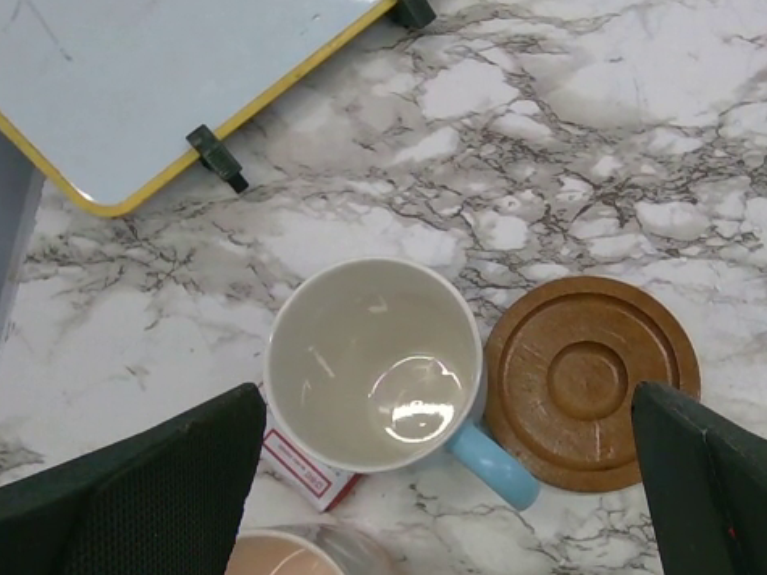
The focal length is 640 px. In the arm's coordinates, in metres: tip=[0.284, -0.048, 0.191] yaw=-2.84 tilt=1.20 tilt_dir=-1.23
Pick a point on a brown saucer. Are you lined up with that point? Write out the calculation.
Brown saucer: pixel (572, 349)
Where the gripper would land if lowered vertically: (481, 444)
Offset right in the picture ≈ 0.040 m
Offset up in the picture ≈ 0.058 m
Picture right, in the arm's axes = (cos(yaw), sin(yaw)) = (cos(-2.84), sin(-2.84)) = (-0.955, -0.297)
Picture up, in the arm's axes = (-sin(yaw), cos(yaw)) = (0.297, -0.955)
Move = offset right × picture right + offset up × picture up = 0.040 × (-0.955, -0.297) + 0.058 × (0.297, -0.955) = (-0.021, -0.067) m
New position = tip + move = (0.284, -0.048) + (-0.021, -0.067) = (0.263, -0.115) m
Distance to move = √((-0.021)² + (-0.067)²) = 0.070 m
Lined up (within 0.02 m)? 0.070 ≥ 0.02, so no
